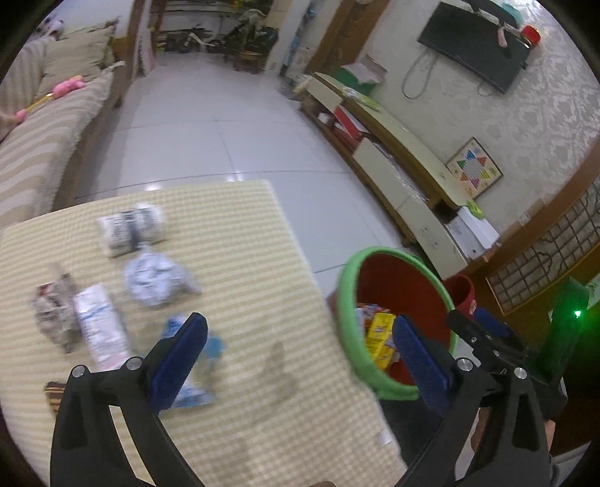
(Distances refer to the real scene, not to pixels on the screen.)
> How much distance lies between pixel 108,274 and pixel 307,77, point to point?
Around 2.383 m.
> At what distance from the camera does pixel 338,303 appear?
Depth: 0.284 m.
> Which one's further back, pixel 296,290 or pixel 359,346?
Looks like pixel 296,290.
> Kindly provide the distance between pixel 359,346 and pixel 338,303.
Somewhere around 0.061 m.
